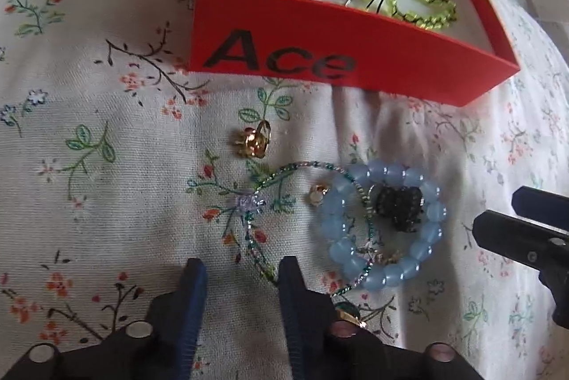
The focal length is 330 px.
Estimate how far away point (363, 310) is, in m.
0.136
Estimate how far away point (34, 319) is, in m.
0.100
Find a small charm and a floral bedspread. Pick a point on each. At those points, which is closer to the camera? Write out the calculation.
Small charm: pixel (253, 144), depth ~ 14.6 cm
Floral bedspread: pixel (63, 164), depth ~ 11.9 cm
Comparison: 11.9 < 14.6
Answer: floral bedspread
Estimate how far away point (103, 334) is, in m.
0.107
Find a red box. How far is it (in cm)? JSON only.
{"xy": [250, 32], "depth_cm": 12.4}
